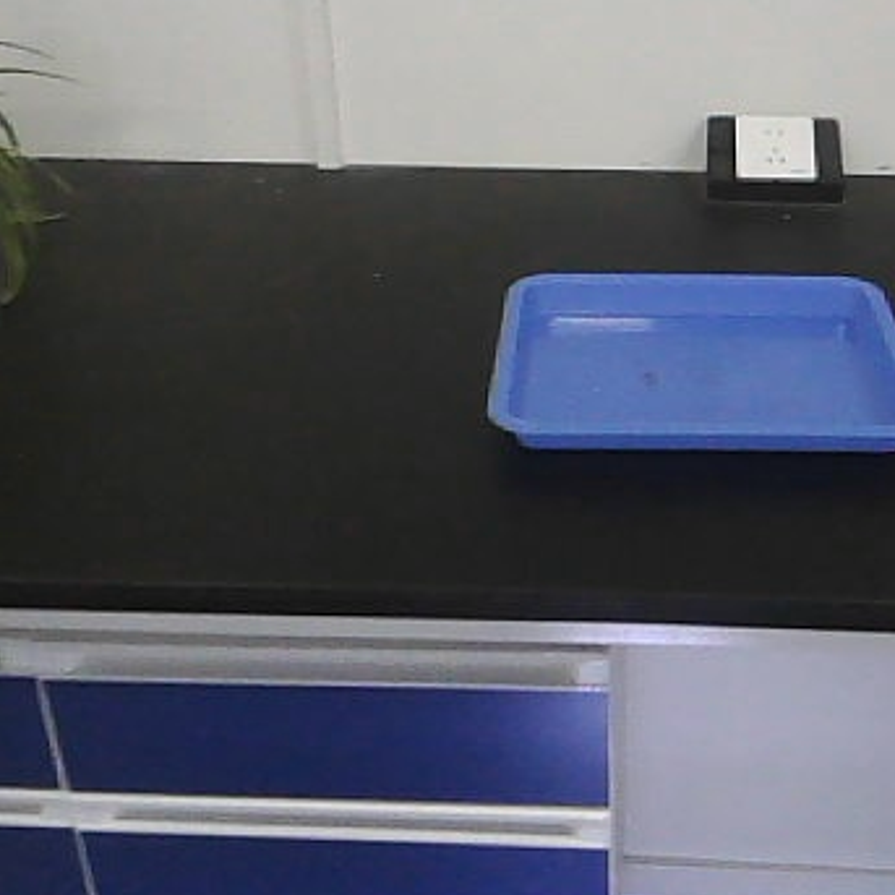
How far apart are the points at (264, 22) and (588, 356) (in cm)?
63.7
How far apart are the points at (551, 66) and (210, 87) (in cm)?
40.0
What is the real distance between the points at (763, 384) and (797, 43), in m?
0.522
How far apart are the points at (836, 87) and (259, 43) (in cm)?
65.5
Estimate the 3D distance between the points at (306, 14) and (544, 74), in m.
0.274
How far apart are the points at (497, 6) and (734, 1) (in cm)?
26.3
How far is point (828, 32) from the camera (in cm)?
142.0
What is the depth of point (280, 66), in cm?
146.1
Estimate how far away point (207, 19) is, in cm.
145.8
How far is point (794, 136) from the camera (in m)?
1.415
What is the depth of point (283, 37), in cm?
145.4
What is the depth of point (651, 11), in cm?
142.7
